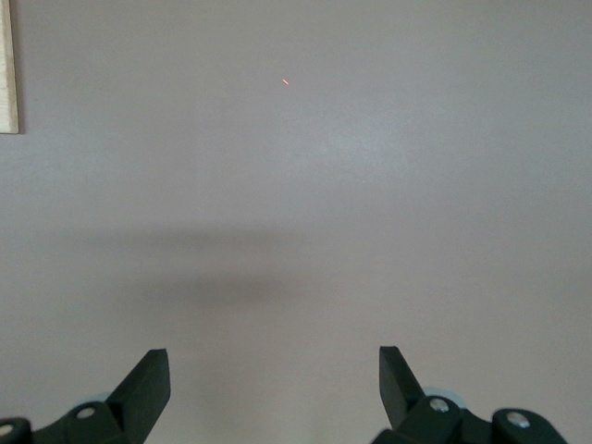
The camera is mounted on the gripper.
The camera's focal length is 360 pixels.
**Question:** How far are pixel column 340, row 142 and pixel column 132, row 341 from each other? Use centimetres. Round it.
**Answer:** 47 centimetres or so.

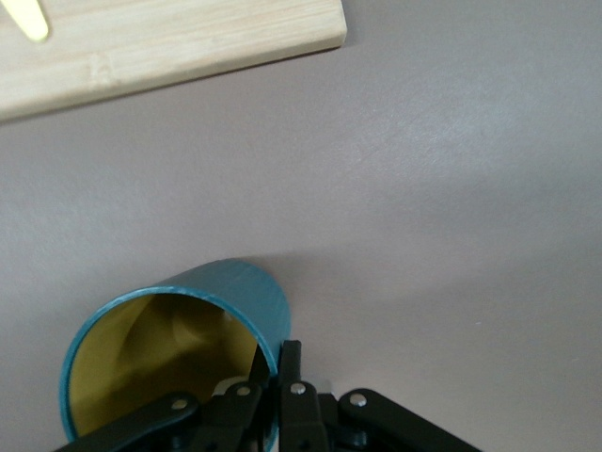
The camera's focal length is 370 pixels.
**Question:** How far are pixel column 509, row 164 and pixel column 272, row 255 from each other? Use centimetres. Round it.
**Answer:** 16 centimetres or so.

